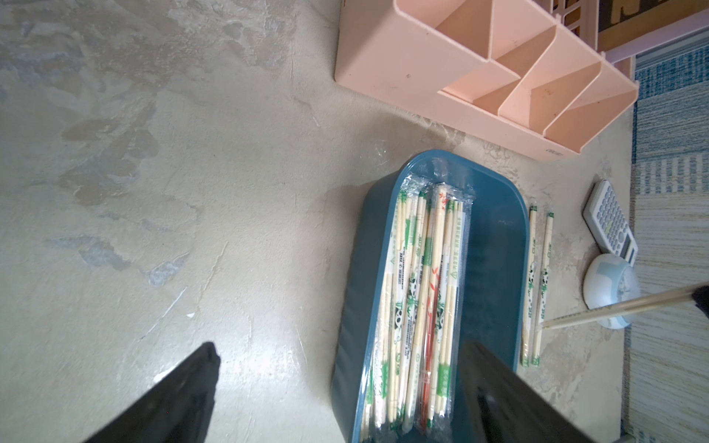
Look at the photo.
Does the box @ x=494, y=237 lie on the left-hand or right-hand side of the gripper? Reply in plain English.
Compared with the jaws, the box @ x=494, y=237 is off to the right.
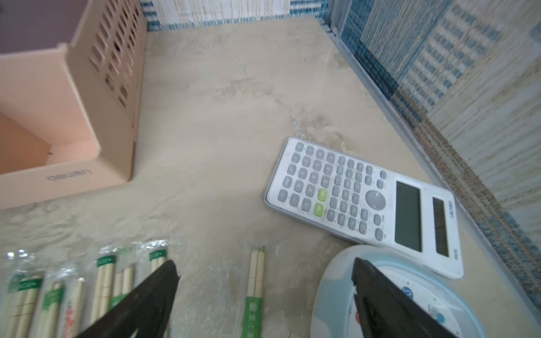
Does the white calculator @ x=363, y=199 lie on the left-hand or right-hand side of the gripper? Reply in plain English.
Compared with the jaws, the white calculator @ x=363, y=199 is off to the right.
